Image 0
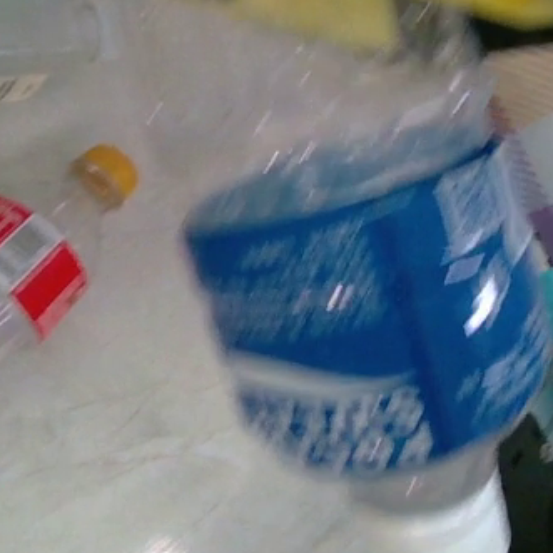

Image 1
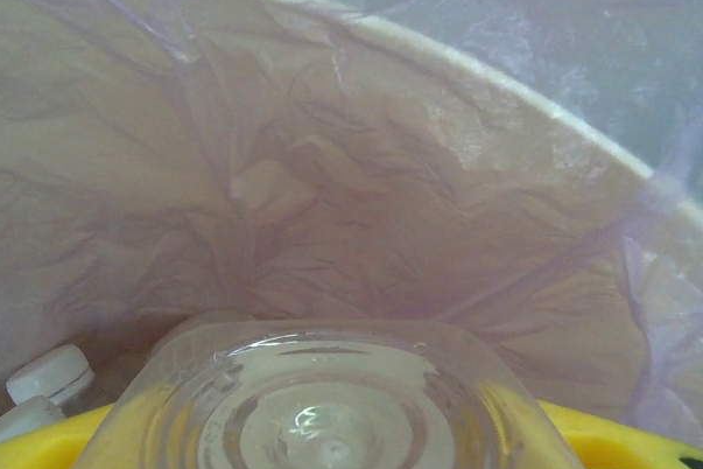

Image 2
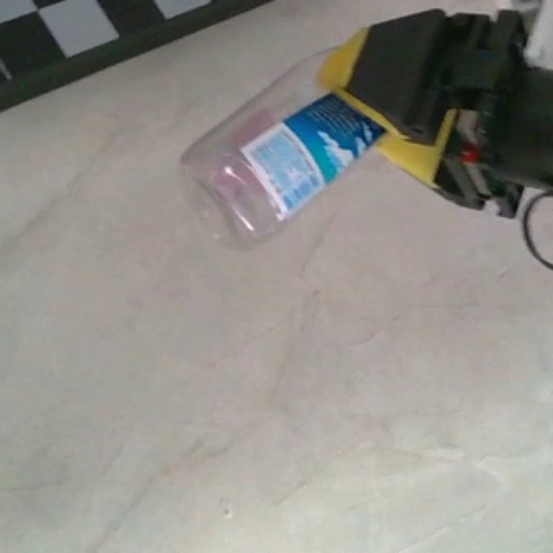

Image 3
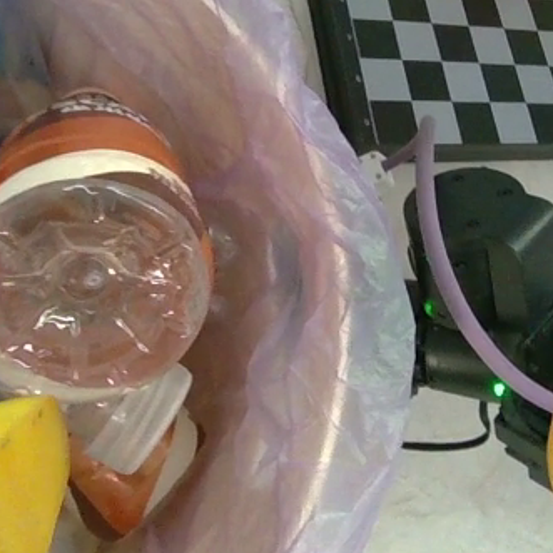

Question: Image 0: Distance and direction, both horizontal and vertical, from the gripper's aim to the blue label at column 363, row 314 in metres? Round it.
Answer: Right 0.01 meters / up 0.01 meters.

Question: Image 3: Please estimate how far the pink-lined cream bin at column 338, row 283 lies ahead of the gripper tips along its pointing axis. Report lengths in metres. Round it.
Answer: 0.08 meters.

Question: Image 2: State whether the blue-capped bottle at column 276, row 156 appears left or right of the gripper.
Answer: Left.

